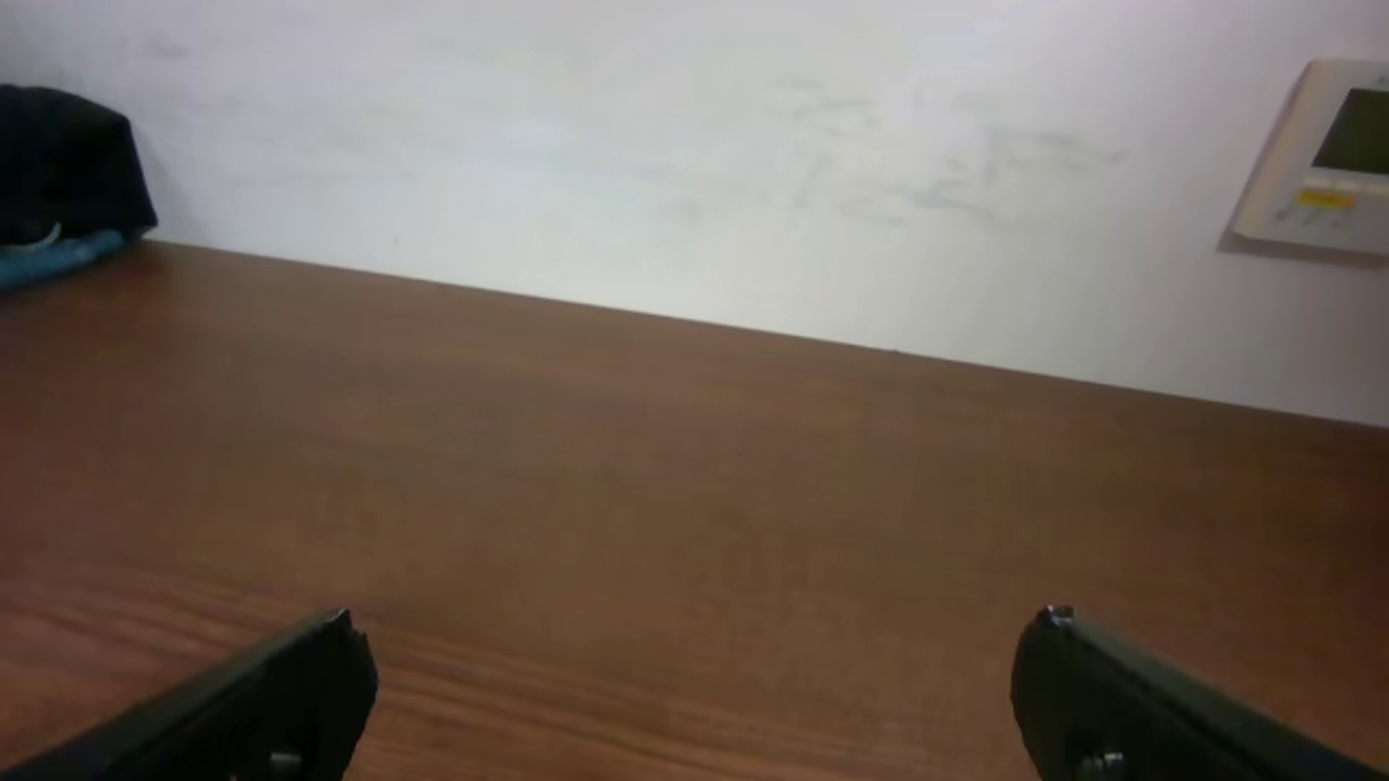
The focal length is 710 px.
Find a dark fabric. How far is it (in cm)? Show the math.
Pixel: (70, 161)
Opposite edges: (78, 98), (78, 235)
Size in the image = 235 - 98 = 137 px
True size ~ 12.0 cm
Distance from the camera = focal length * true size / size in the image = 710 * 12.0 / 137 = 62.2 cm
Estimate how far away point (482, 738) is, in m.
0.26
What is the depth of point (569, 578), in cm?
34.2
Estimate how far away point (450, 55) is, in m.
0.57
